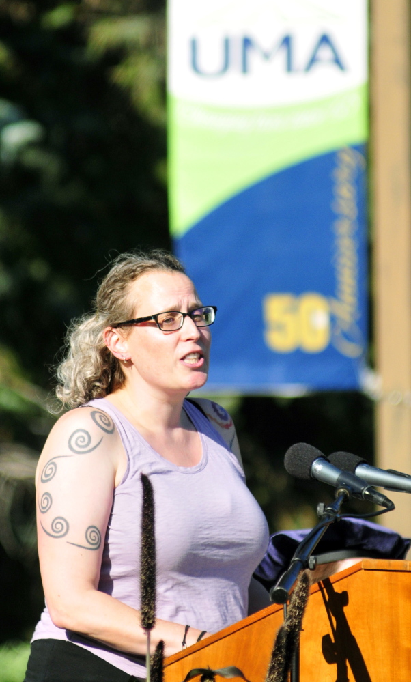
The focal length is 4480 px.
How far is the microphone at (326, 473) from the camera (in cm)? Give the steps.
Edge pixels: (283, 461), (392, 502)
True span across the view ≈ 17.3 cm
Apparent span = √((392 − 283)² + (502 − 461)²) = 116 px
Depth = focal length × true span ÷ apparent span = 4480 × 17.3 ÷ 116 = 668.1 cm
